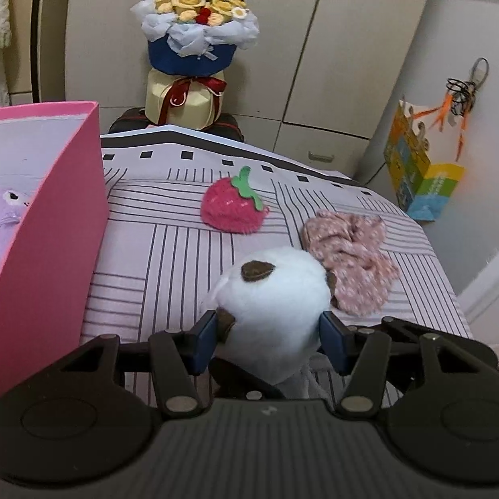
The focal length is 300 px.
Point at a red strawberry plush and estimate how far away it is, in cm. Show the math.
Position in the image: (234, 205)
Endpoints: (219, 178), (243, 234)
Apparent span = sqrt((243 - 219)^2 + (234 - 178)^2) = 61 px
True span: about 5.7 cm
Depth = focal length * true span / apparent span = 300 * 5.7 / 61 = 28.0 cm
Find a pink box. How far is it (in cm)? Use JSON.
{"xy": [43, 249], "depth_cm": 11.4}
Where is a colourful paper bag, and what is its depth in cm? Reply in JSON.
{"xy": [420, 169], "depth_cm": 57.4}
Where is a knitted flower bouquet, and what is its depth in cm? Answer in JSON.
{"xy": [194, 52], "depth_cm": 47.3}
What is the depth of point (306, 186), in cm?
39.0
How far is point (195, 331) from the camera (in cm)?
11.5
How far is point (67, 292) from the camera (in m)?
0.148
